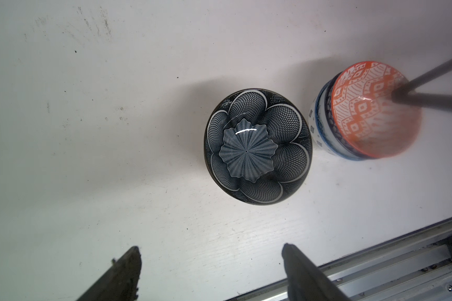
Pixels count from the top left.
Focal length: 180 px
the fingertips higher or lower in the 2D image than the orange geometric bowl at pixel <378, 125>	lower
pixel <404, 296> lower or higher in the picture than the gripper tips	lower
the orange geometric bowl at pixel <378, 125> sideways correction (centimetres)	22.9 right
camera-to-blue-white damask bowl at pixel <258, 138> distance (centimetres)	22.2
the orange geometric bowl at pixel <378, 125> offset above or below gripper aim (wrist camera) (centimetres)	1.1 up
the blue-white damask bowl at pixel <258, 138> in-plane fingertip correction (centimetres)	5.6 right / 0.5 up
